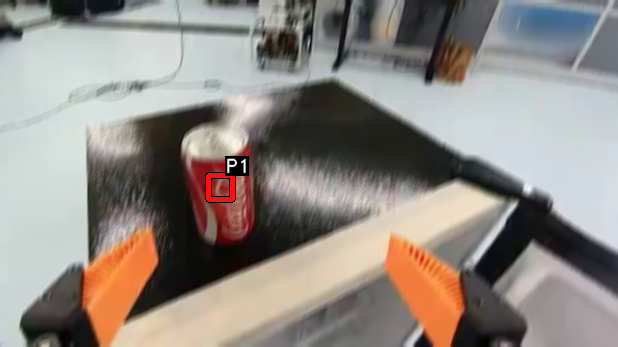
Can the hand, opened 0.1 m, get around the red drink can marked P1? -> yes
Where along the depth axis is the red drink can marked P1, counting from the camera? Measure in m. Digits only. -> 0.235
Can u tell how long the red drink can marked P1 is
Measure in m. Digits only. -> 0.114
